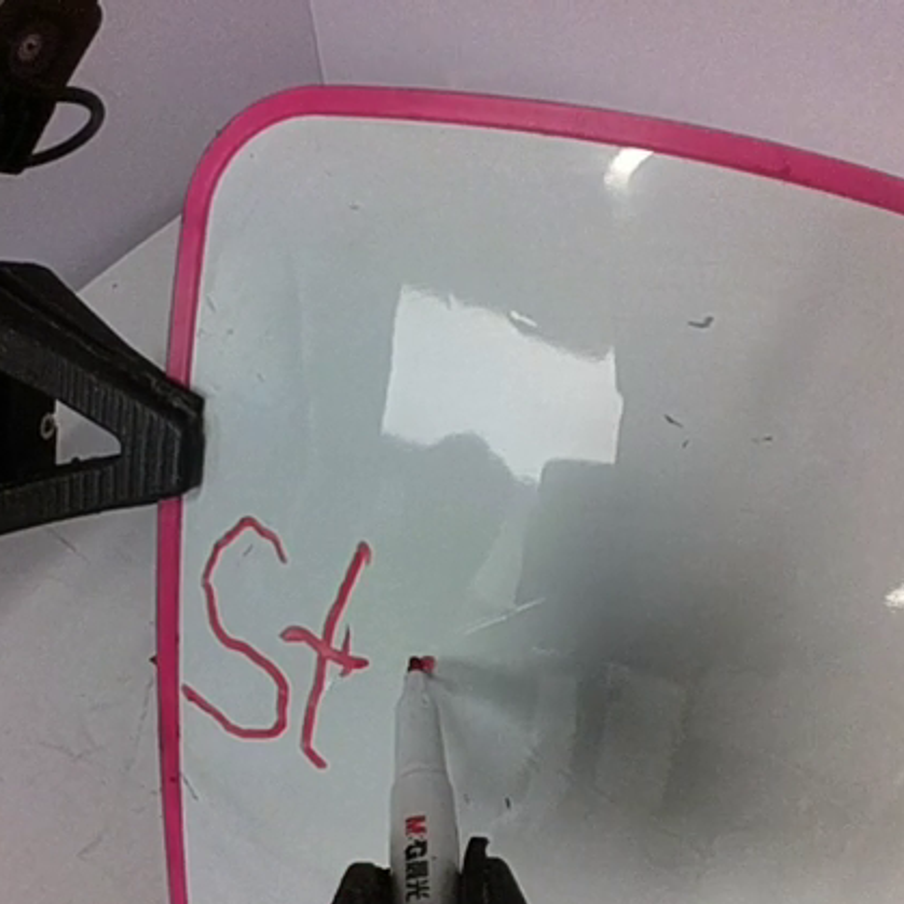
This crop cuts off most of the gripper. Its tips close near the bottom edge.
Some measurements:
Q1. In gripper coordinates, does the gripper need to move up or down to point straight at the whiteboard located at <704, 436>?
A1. Up.

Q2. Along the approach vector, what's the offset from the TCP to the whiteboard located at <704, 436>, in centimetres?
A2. 5.2 centimetres.

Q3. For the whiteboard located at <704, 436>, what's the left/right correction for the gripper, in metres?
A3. Right by 0.046 metres.

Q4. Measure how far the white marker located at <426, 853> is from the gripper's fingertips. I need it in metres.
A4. 0.010 metres.

